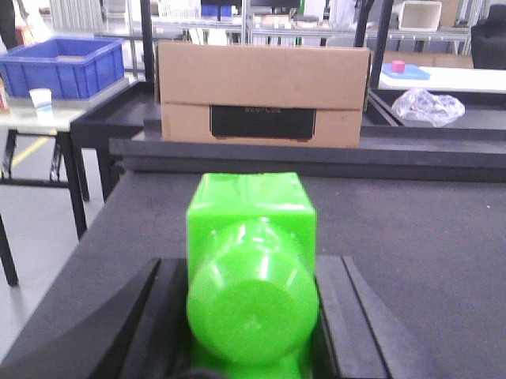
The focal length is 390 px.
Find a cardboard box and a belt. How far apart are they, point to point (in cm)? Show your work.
Cardboard box: pixel (262, 95), depth ~ 86.4 cm
Belt: pixel (419, 238), depth ~ 71.9 cm
Offset in the image plane ~ 40.3 cm
Depth offset = 86.4 - 71.9 = 14.5 cm
Total distance = sqrt(offset in the image plane**2 + depth offset**2) = sqrt(40.3**2 + 14.5**2) = 42.8 cm
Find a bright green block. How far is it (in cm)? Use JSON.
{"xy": [251, 222], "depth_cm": 9.5}
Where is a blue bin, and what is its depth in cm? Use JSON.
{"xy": [64, 64], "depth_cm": 136.9}
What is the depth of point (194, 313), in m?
0.086
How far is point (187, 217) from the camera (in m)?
0.097
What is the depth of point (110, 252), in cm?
65.9
